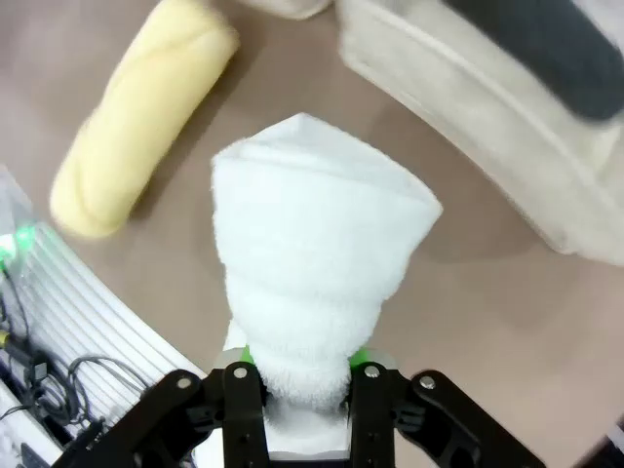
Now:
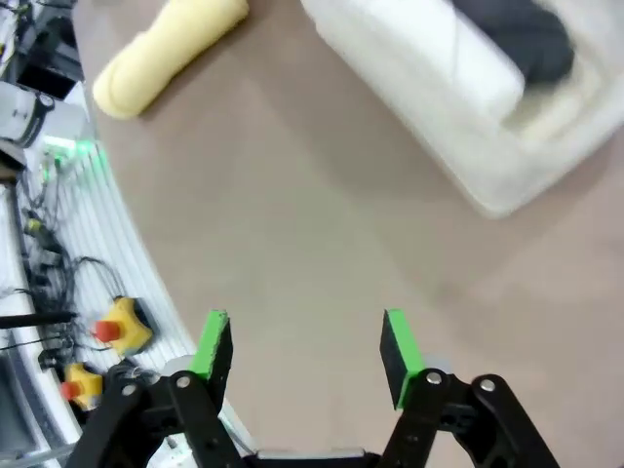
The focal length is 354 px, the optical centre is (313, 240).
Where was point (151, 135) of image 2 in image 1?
[151, 236]
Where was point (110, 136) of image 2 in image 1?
[85, 245]
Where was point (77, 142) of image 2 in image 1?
[14, 232]
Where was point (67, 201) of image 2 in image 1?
[31, 300]
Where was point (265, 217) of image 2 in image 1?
hidden
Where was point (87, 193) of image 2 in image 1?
[52, 287]
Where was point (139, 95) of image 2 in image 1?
[125, 199]
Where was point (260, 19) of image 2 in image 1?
[255, 52]
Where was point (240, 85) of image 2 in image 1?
hidden
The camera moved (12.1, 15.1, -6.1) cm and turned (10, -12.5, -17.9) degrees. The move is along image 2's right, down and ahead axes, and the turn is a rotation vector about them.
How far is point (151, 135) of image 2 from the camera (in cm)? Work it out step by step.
Same point in image 1: (151, 236)
Lens distortion: too large to triangulate
Depth by eye ≈ 40.4 cm
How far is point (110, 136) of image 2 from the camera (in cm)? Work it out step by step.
Same point in image 1: (85, 245)
Lens distortion: too large to triangulate
Depth by eye ≈ 43.6 cm
